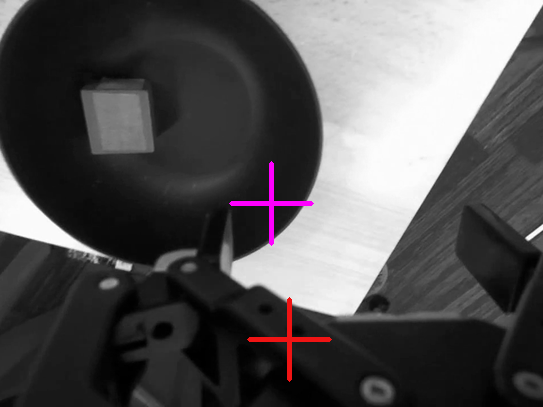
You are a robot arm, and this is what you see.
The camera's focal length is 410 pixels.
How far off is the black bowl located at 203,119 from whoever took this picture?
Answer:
It's about 28.4 centimeters away.
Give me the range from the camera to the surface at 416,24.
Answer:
The surface at 416,24 sits about 25.8 centimeters away.
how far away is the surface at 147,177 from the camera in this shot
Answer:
Maybe 29.8 centimeters.
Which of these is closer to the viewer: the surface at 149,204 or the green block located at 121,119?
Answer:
It's the green block located at 121,119.
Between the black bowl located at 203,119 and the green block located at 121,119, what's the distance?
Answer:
Around 5.4 centimeters, point to point.
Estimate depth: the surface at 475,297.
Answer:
Roughly 157.1 centimeters from the viewpoint.
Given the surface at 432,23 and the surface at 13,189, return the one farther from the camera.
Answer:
The surface at 13,189 is farther.
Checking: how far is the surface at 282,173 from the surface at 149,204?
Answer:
The distance is about 10.0 centimeters.
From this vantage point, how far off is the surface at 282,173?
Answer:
The depth is 26.5 centimeters.
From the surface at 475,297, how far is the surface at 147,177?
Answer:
approx 158.9 centimeters
